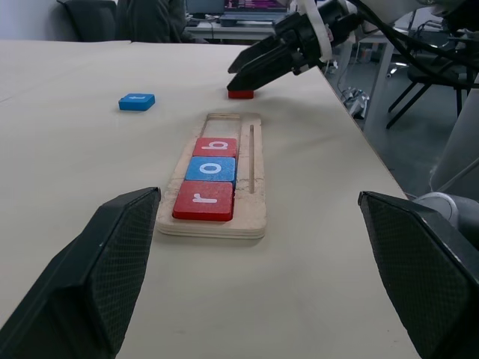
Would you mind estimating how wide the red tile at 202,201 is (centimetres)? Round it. around 3 cm
